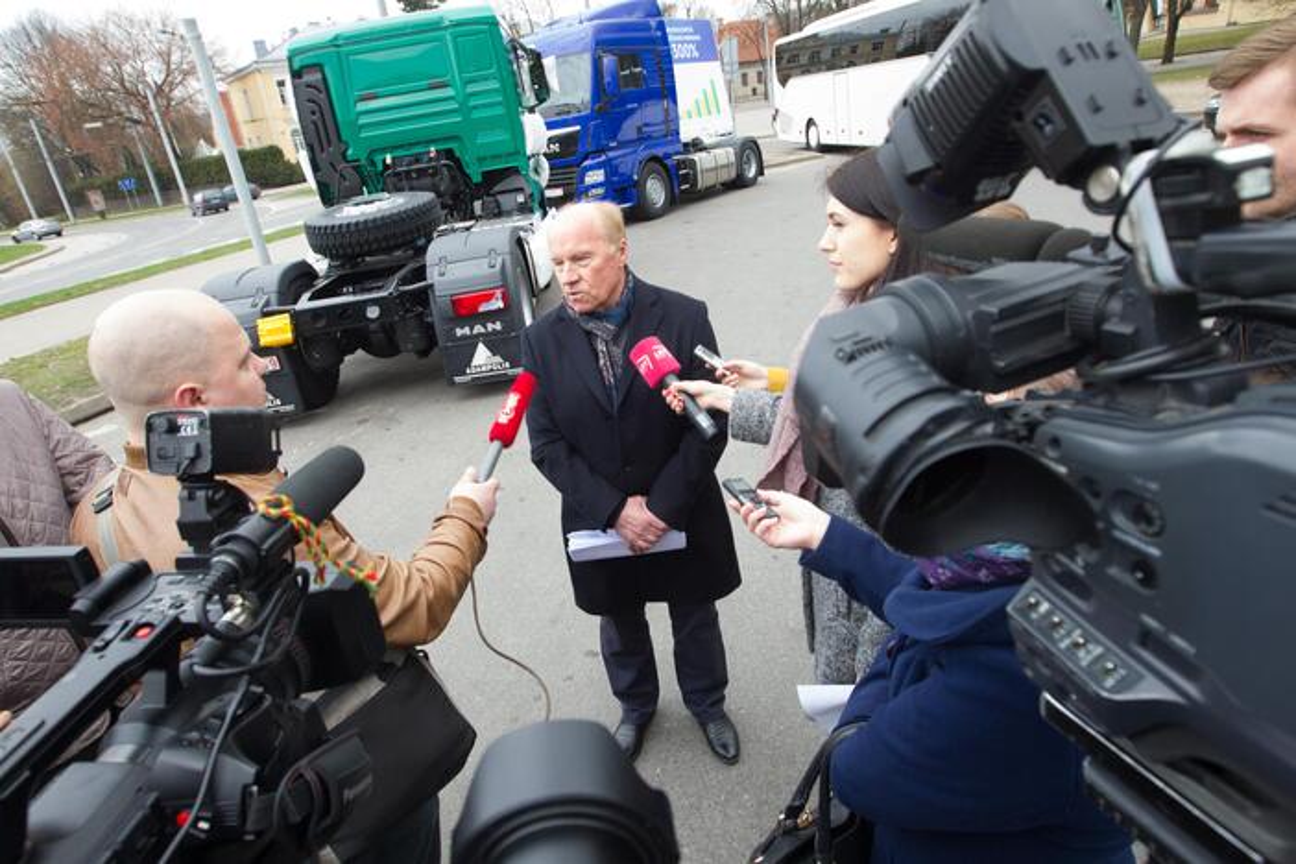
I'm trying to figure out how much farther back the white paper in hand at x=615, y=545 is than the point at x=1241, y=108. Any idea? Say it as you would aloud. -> fifty-five centimetres
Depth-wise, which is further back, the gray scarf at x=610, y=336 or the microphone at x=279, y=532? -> the gray scarf
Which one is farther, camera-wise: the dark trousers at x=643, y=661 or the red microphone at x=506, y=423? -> the dark trousers
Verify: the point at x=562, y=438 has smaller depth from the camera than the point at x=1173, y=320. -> nope
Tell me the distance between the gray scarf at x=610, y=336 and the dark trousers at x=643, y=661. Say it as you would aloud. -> eighty-four centimetres
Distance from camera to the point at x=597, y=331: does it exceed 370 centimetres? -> nope
